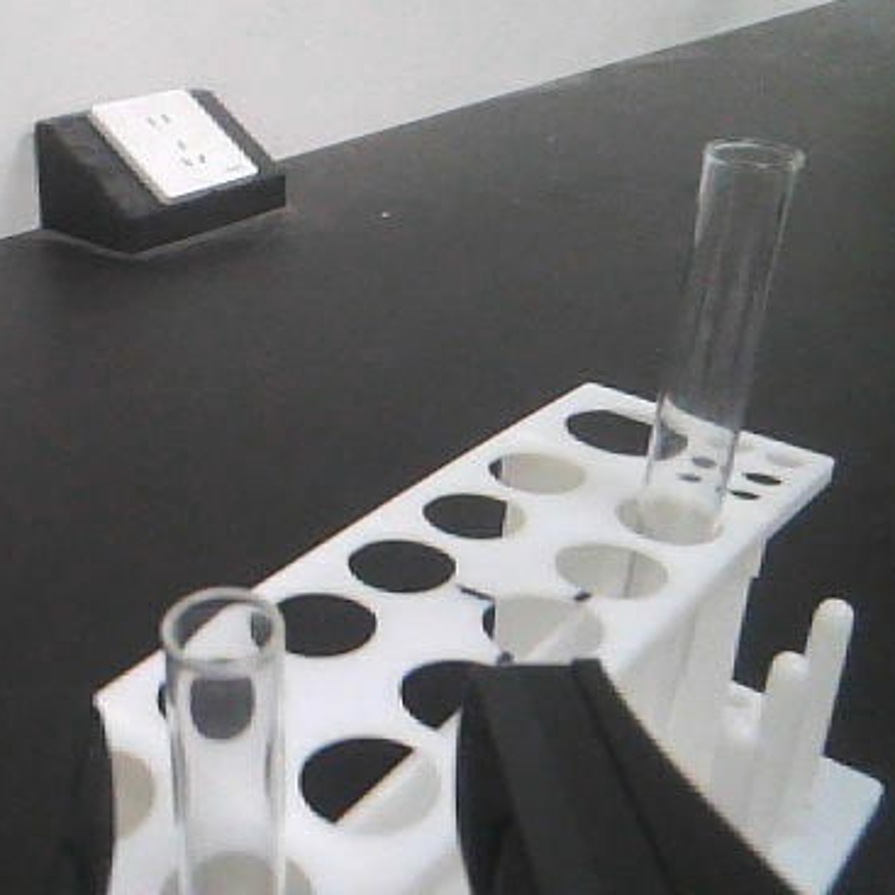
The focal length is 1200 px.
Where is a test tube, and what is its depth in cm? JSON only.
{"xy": [747, 174], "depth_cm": 22.9}
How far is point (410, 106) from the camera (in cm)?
105.0
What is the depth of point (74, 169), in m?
0.75
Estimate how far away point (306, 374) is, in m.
0.58
